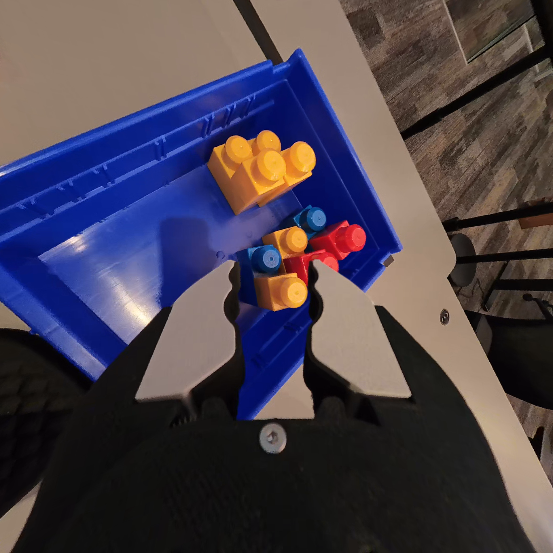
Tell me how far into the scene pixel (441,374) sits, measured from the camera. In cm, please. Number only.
6.8
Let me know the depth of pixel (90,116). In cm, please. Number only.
21.9
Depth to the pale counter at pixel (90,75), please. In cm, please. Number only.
21.9
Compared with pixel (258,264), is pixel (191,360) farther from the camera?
No
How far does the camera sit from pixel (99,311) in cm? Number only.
21.9
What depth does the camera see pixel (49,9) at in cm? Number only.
20.7
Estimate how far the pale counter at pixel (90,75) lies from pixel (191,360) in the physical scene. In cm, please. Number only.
30.2
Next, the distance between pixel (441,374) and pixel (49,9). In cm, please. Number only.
39.1
